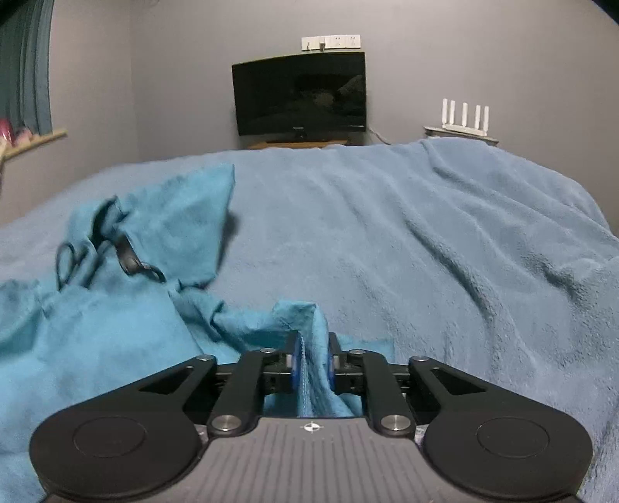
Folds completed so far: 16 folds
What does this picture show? A black and grey gripper is in front of a rumpled teal cloth on a surface covered with a fuzzy pale blue blanket, with a switched-off screen and a white device with antennas near the wall behind.
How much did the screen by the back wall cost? I can't tell its price from the photo.
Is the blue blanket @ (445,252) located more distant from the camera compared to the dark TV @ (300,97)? No
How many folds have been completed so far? 16 folds
